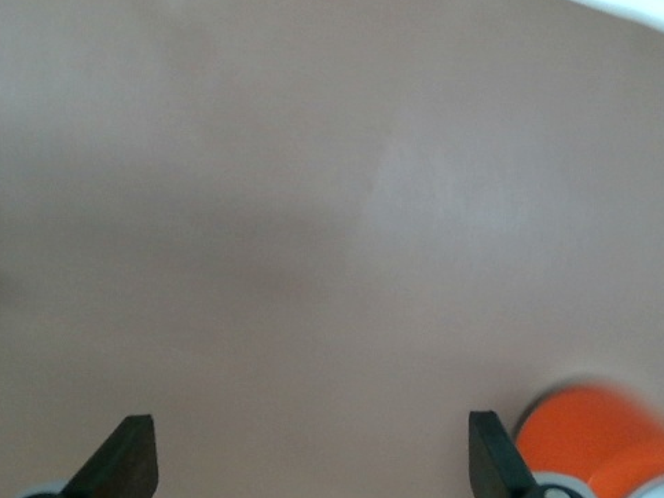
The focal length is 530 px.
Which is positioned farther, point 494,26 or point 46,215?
point 46,215

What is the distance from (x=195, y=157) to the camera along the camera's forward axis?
0.63 meters

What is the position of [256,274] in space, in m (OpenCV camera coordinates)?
(-0.089, 0.030, 0.639)

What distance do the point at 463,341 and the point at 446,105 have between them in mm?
278

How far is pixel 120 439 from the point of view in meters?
0.14

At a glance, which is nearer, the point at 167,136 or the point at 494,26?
the point at 494,26

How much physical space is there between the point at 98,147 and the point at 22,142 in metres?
0.09

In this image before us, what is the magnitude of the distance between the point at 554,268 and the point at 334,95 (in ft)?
1.07

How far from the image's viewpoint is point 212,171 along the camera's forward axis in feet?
2.07

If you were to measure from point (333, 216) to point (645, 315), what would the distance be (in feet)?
1.26

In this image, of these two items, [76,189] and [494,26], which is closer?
[494,26]

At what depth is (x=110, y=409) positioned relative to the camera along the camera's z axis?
0.67 m

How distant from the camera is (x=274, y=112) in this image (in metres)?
0.62

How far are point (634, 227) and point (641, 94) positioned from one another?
154 mm

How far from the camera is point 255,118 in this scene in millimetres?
621

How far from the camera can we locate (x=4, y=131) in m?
0.64

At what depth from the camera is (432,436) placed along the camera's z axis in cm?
64.4

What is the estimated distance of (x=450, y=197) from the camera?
0.61 m

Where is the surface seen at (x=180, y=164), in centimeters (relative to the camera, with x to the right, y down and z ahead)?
(-17.9, -10.1, 63.2)

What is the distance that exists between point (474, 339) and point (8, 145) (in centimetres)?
60.5

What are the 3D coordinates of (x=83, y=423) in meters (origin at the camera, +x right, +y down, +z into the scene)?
(-0.307, 0.214, 0.671)
